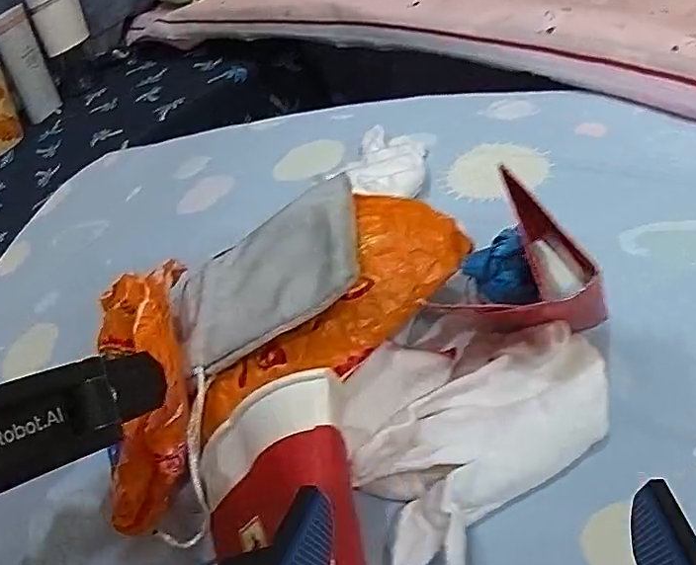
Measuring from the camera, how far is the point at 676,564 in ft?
0.257

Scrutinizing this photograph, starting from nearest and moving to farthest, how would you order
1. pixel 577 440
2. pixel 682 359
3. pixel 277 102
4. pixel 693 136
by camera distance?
pixel 577 440, pixel 682 359, pixel 693 136, pixel 277 102

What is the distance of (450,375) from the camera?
23.6 centimetres

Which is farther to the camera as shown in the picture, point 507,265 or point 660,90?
point 660,90

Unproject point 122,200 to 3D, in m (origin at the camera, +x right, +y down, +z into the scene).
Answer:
(-0.194, -0.072, 0.495)

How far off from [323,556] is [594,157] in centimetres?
31.7

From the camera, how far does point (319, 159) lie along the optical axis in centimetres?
42.5

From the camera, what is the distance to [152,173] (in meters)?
0.514

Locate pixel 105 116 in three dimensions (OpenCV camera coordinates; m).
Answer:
(-0.333, -0.224, 0.759)

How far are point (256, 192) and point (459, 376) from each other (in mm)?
235

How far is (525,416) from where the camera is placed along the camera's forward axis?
201 mm

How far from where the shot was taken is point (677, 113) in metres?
0.370

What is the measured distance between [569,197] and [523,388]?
0.530 feet

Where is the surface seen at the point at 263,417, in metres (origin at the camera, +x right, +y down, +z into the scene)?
(-0.028, 0.043, 0.195)

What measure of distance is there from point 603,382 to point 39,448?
17.8 cm

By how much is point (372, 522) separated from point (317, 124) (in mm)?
332

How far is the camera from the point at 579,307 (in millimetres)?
197

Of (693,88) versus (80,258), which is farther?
(80,258)

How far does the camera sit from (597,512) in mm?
193

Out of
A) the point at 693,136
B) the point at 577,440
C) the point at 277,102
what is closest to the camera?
the point at 577,440

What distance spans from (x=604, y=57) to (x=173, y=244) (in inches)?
12.88

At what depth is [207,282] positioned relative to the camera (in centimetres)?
27.7
